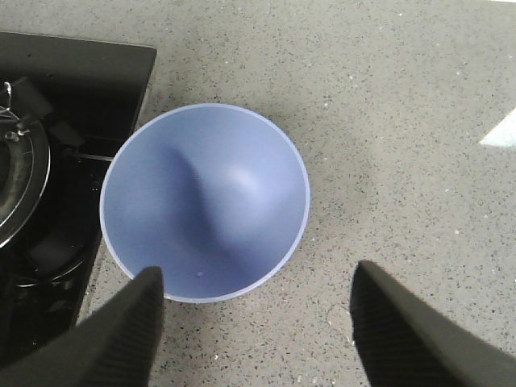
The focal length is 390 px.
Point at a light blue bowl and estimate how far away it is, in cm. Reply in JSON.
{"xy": [205, 199], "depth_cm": 34.9}
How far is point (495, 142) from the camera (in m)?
0.372
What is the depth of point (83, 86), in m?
0.405
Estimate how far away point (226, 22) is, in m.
0.437
